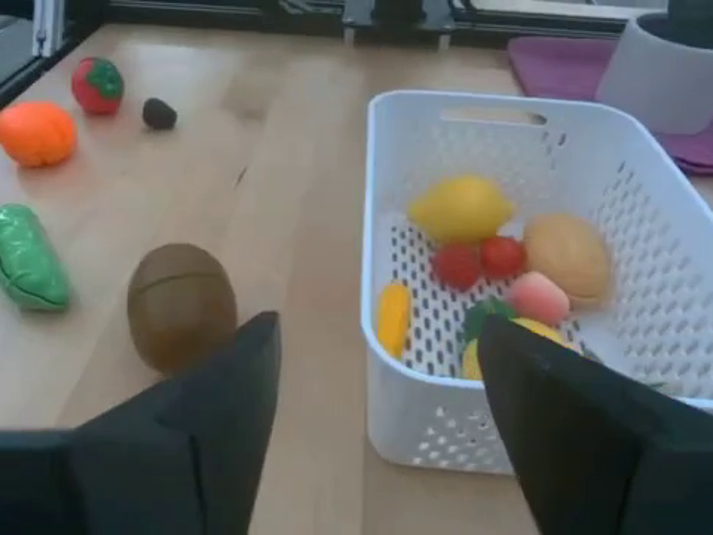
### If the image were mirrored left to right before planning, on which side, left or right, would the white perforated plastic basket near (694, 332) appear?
left

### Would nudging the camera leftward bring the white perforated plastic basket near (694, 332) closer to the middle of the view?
no

